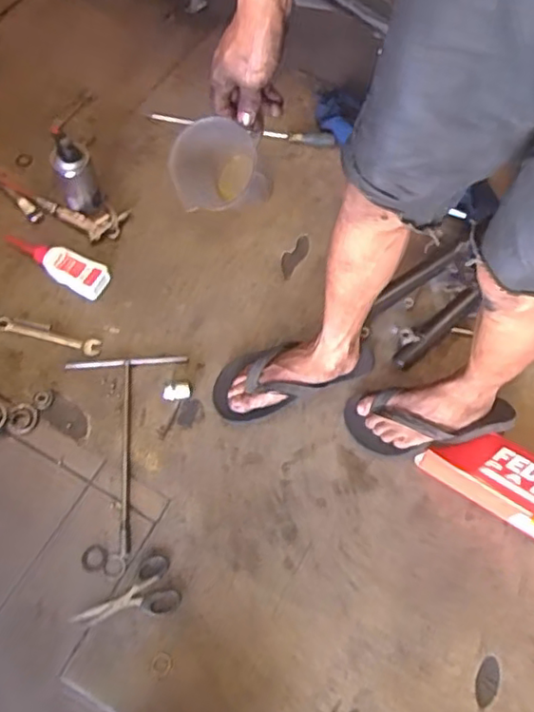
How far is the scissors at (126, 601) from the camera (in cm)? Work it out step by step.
Opposite edges: (77, 624), (163, 554)
Actual size across the line of sight ≈ 16.4 cm
Size in pixels = sqrt((163 - 77)^2 + (624 - 554)^2) = 111 px
Focal length ≈ 620 px
Distance = focal length * actual size / size in pixels = 620 * 16.4 / 111 = 91.6 cm
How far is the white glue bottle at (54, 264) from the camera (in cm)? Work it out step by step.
Opposite edges: (9, 236), (104, 291)
Actual size across the line of sight ≈ 20.0 cm
Size in pixels = sqrt((104 - 9)^2 + (291 - 236)^2) = 110 px
Distance = focal length * actual size / size in pixels = 620 * 20.0 / 110 = 112.7 cm
